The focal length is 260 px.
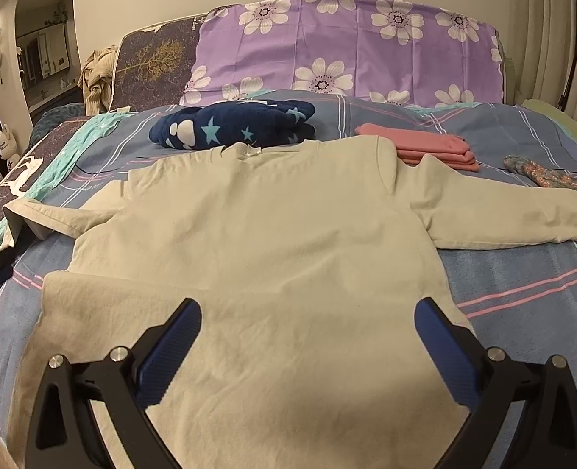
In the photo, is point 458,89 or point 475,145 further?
point 458,89

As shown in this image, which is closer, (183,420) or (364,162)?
(183,420)

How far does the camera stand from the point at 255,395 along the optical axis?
152mm

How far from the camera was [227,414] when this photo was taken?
14.2cm

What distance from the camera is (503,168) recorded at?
0.431 metres

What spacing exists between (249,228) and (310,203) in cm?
7.8

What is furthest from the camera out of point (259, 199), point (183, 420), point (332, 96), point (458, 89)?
point (458, 89)

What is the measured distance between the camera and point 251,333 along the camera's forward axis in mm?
189

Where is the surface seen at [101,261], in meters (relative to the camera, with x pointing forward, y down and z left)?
(0.256, 0.035, 0.228)

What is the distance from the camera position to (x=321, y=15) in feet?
2.667

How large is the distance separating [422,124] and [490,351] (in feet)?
2.582

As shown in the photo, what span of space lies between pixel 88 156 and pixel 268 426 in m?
0.769

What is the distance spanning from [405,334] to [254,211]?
8.32 inches

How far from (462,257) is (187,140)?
0.553 m

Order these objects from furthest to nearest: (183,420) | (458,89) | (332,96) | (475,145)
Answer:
(458,89) → (332,96) → (475,145) → (183,420)

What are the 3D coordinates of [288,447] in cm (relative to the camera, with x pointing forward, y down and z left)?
(12.1, 13.1, 0.3)

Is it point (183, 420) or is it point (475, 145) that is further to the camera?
point (475, 145)

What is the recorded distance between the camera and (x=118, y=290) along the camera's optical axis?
0.714 ft

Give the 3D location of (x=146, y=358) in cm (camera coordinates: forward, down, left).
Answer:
(6.9, 4.1, 4.7)

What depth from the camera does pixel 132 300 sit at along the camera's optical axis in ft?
0.691

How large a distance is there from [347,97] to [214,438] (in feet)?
2.753

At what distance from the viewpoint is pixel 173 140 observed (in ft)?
1.778

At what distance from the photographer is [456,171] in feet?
1.059
